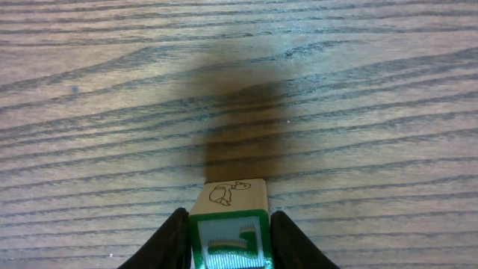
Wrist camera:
- the green-faced cube offset left or right: Left: 0.1 inches.
- measured depth of the green-faced cube: 3.3 inches.
